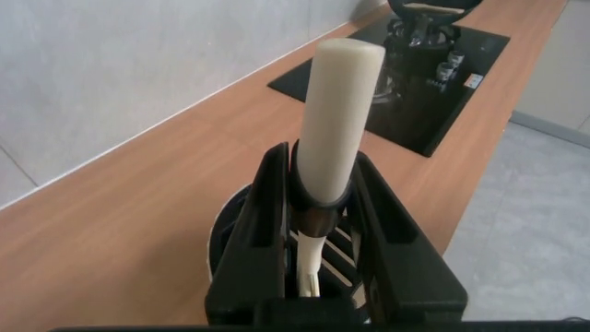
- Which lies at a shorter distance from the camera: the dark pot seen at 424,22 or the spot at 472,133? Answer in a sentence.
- Between the dark pot seen at 424,22 and the spot at 472,133, the one closer to the camera is the spot at 472,133.
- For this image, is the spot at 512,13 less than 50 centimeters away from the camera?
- No
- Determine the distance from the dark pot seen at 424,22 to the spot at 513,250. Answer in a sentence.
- Measured in 3D, the distance from the dark pot seen at 424,22 to the spot at 513,250 is 111.1 centimeters.
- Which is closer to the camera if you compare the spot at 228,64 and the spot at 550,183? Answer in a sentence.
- Comparing how far the spot at 228,64 and the spot at 550,183 are from the camera, the nearer is the spot at 228,64.
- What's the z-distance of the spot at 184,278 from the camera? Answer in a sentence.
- The distance between the camera and the spot at 184,278 comes out to 39.6 centimeters.
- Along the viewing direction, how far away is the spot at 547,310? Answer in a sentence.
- From where the picture was taken, the spot at 547,310 is about 114.6 centimeters away.
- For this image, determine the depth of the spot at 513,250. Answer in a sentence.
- The depth at the spot at 513,250 is 129.5 centimeters.
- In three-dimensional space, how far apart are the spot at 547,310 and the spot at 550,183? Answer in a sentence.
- Taking depth into account, the spot at 547,310 and the spot at 550,183 are 67.6 centimeters apart.
